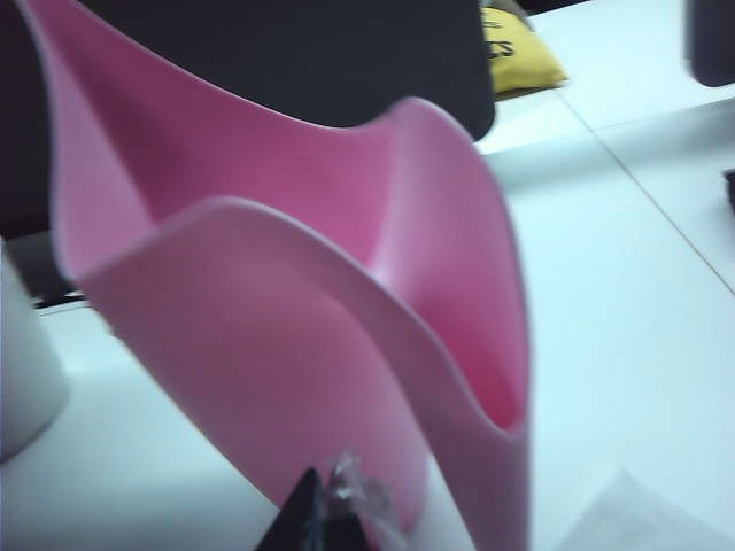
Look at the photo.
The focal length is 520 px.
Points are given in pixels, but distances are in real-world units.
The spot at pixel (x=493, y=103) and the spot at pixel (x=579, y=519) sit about 0.451 m from each other.
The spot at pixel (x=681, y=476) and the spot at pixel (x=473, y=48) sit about 0.444 m from each other.
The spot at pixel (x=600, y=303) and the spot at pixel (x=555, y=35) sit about 0.818 m from each other.
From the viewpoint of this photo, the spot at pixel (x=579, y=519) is 0.246 m away.
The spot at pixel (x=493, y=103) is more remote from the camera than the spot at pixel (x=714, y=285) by 0.229 m.
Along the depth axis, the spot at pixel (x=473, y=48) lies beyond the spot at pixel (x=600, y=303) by 0.180 m.
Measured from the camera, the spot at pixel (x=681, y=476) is 0.250 m away.
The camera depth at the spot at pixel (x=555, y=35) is 1.001 m.
